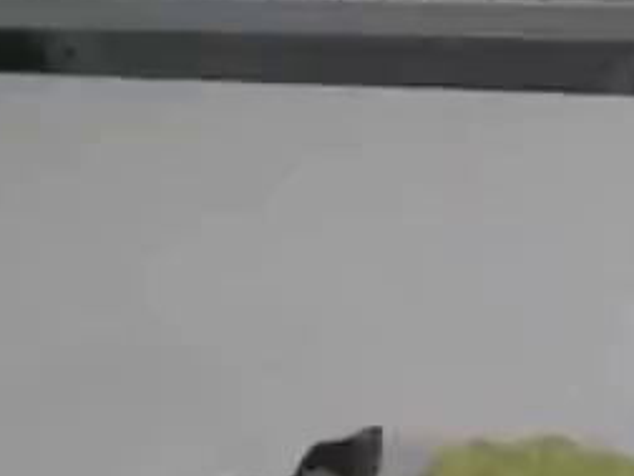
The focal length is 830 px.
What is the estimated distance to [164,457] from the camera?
0.809ft

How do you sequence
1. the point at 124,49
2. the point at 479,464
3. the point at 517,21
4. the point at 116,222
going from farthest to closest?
the point at 124,49 → the point at 517,21 → the point at 116,222 → the point at 479,464

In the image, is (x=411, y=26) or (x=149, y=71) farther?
(x=149, y=71)

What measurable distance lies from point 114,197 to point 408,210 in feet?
0.411

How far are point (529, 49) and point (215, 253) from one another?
0.944 m

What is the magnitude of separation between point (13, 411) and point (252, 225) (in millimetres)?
119

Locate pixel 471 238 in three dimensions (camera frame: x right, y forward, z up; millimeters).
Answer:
(63, 330, 0)

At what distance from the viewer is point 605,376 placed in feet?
0.837

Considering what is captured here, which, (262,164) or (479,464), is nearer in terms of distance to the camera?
(479,464)

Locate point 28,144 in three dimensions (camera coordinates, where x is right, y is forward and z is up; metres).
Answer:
(-0.132, 0.428, 0.044)

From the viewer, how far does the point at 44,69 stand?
1320mm

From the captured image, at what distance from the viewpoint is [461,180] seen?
37.1cm

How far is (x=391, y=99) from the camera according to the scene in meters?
0.452

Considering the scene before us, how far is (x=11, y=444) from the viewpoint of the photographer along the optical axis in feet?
0.843

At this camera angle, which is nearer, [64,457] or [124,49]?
[64,457]

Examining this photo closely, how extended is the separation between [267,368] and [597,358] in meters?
0.107

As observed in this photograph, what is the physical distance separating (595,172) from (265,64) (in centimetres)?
93.4

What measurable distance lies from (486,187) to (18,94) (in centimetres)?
26.1

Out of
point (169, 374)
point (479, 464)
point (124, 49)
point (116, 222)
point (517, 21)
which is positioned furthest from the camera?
point (124, 49)

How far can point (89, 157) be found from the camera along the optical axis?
41.1 centimetres

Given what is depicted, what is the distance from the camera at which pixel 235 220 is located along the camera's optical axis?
1.162 ft

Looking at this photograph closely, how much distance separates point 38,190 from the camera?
0.388m

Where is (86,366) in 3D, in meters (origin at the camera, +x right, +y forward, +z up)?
(-0.071, 0.284, -0.041)
